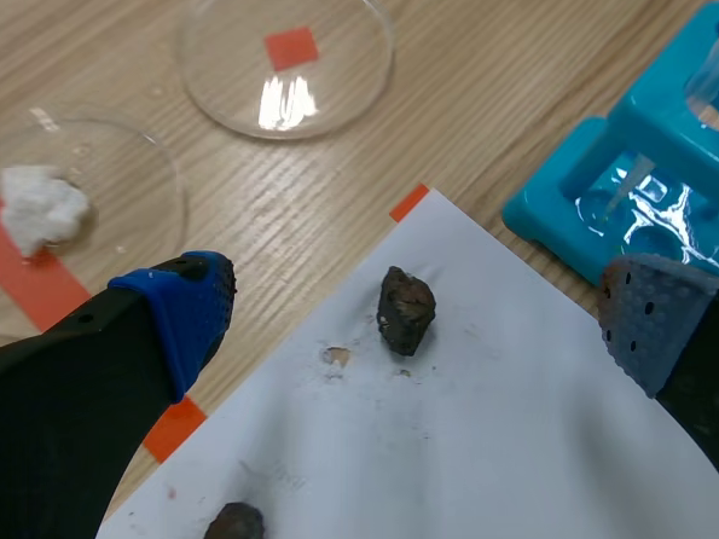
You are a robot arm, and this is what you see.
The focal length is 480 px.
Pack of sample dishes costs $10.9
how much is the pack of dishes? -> The pack of sample dishes costs $10.9.
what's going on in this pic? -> A two-fingered gripper is over a wooden table with dark rocks on white paper, clear round dishes and a blue plastic holder nearby.
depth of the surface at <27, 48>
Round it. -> 8in
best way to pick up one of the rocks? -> Pinch its sides gently
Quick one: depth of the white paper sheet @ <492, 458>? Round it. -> 6in
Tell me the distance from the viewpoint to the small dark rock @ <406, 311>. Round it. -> 6in
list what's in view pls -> Rocks, paper, clear dishes, white lump, orange tape, blue plastic holder, gripper fingers, table
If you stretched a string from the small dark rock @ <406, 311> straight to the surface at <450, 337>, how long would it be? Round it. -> 1in
